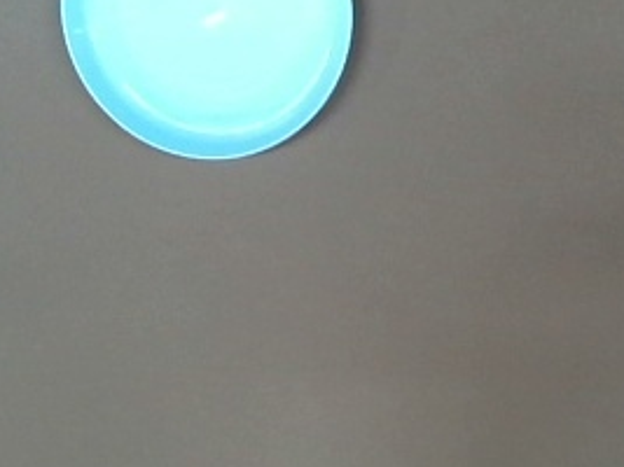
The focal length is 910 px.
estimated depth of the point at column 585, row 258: 23.2 in
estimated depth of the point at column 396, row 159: 23.4 in
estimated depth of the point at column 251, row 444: 26.3 in
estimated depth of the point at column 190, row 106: 23.7 in
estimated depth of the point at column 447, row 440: 25.3 in
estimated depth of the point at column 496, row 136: 22.8 in
